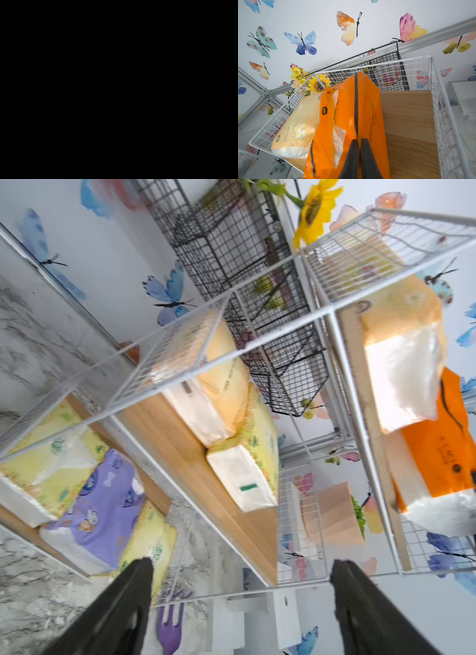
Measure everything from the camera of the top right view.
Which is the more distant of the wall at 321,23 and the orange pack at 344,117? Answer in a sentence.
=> Checking the wall at 321,23 against the orange pack at 344,117, the farther from the camera turns out to be the wall.
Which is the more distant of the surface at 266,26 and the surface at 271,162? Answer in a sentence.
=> Checking the surface at 266,26 against the surface at 271,162, the farther from the camera turns out to be the surface at 271,162.
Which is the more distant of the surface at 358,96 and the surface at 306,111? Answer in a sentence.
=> Checking the surface at 358,96 against the surface at 306,111, the farther from the camera turns out to be the surface at 306,111.
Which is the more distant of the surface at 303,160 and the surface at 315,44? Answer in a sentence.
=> Checking the surface at 303,160 against the surface at 315,44, the farther from the camera turns out to be the surface at 315,44.
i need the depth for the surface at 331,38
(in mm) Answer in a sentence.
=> From where the picture was taken, the surface at 331,38 is about 416 mm away.
